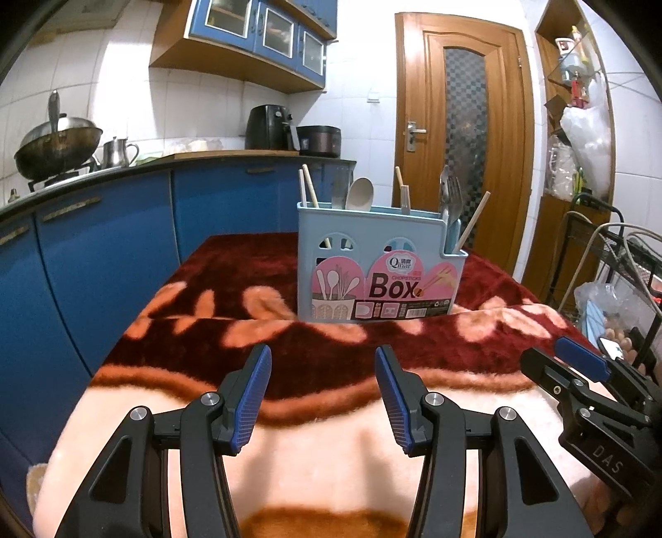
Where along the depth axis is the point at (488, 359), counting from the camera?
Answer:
Maybe 199 millimetres.
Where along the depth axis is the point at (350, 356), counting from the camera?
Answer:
Maybe 210 millimetres.
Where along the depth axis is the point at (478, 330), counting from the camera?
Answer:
Maybe 239 millimetres.
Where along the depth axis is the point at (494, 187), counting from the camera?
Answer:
Maybe 1159 millimetres.
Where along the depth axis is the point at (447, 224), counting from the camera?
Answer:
Maybe 280 millimetres.
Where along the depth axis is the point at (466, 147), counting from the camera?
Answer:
Maybe 1137 millimetres.
